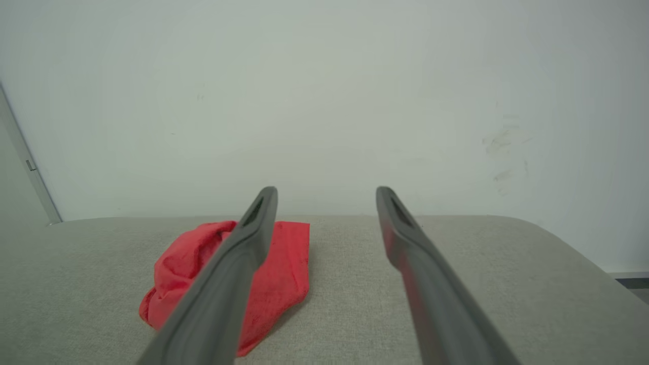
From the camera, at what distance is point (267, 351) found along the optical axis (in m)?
0.239

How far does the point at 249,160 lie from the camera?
2.230 ft

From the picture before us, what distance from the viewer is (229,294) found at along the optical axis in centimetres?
6.7

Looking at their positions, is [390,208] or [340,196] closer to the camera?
[390,208]

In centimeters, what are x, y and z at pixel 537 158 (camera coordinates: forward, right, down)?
(59.3, 52.9, -5.4)

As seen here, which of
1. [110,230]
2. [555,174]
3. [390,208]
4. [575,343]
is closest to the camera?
[390,208]

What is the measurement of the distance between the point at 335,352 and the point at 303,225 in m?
0.167

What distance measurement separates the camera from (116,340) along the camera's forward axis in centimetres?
25.4

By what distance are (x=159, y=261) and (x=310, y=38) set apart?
52.9cm

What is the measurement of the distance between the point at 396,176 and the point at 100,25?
33.68 inches

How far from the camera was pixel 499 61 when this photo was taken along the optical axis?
0.533 meters

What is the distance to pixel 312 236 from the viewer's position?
16.78 inches

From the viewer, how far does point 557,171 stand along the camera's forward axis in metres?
0.597

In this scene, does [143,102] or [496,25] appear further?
[143,102]

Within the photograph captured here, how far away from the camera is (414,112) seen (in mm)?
590

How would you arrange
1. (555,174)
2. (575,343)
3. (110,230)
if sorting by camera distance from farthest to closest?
1. (555,174)
2. (110,230)
3. (575,343)

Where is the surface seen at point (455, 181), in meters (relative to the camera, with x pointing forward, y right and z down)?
(0.635, 0.341, 0.002)

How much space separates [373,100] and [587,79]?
48.2cm

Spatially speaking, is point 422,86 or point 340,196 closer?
point 422,86

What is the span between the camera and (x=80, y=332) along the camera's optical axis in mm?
264

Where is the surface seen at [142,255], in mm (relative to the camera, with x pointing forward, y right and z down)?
(399, -298, 124)

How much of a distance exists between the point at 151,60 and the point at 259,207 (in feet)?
2.413

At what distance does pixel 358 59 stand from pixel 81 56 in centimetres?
73.8
